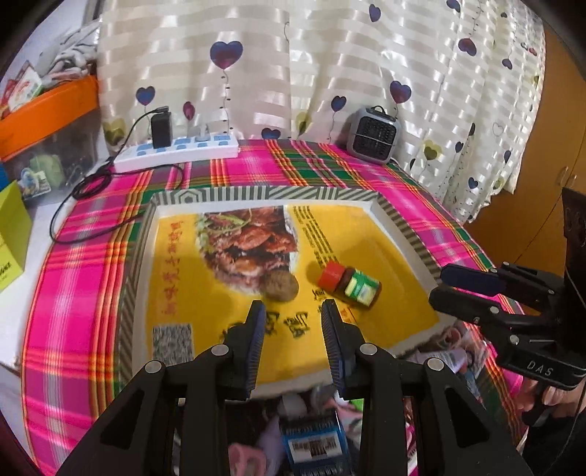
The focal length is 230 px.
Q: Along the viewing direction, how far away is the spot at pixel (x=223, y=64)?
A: Estimated at 31.7 centimeters.
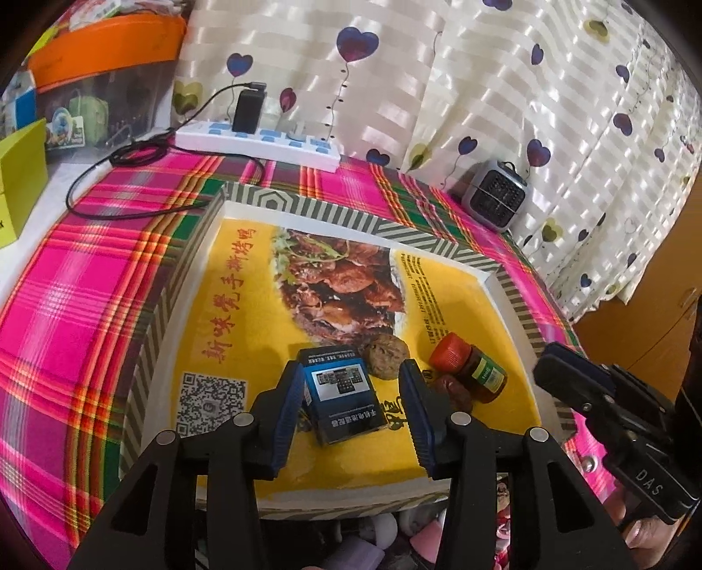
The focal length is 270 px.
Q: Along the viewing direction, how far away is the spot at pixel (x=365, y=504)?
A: Estimated at 11.4 centimeters.
